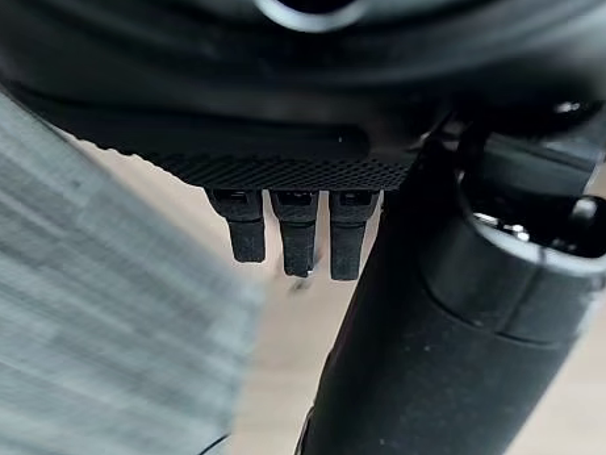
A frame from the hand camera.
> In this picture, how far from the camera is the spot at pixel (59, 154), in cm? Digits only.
62.3
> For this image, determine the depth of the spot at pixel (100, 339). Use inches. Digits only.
24.5
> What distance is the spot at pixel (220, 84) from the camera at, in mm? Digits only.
54
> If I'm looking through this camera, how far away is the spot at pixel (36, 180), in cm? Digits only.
59.9
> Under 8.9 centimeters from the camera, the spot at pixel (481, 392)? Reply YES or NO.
YES
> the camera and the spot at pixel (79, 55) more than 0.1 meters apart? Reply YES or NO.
NO
